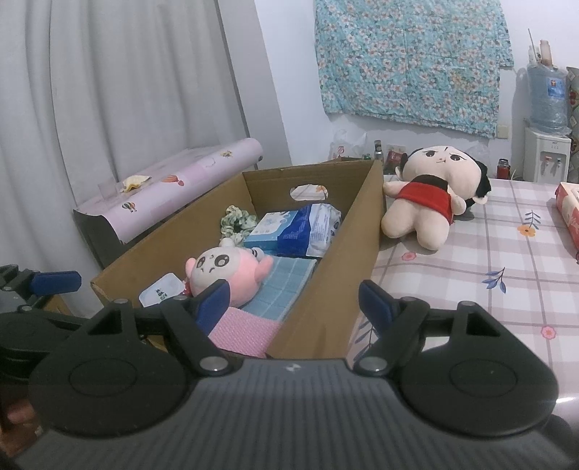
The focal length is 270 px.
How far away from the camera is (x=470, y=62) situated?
3.739 ft

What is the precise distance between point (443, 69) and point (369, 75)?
49.5cm

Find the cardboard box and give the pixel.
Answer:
(325, 289)

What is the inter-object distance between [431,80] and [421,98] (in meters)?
0.141

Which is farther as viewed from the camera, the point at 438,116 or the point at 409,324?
the point at 438,116

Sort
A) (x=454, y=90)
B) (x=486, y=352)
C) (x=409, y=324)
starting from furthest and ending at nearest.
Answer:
(x=454, y=90), (x=409, y=324), (x=486, y=352)

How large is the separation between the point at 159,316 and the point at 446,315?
9.8 cm

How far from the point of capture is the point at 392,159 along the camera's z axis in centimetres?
162.4

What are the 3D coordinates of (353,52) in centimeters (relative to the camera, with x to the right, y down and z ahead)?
(37.7, -118.8, 140.1)

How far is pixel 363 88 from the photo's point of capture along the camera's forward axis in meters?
1.490

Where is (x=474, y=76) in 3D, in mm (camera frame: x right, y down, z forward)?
(1125, -1007, 1172)

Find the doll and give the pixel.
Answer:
(430, 195)

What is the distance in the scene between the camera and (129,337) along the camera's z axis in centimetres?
6.3

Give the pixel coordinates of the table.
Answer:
[506, 260]

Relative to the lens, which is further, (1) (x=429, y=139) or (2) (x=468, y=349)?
(1) (x=429, y=139)

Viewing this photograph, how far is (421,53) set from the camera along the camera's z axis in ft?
4.095

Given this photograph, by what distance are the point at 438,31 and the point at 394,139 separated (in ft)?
2.727

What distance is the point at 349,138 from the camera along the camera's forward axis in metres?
1.673

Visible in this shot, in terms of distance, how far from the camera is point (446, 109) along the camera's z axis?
1352 millimetres

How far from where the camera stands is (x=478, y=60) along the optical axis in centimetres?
110.8
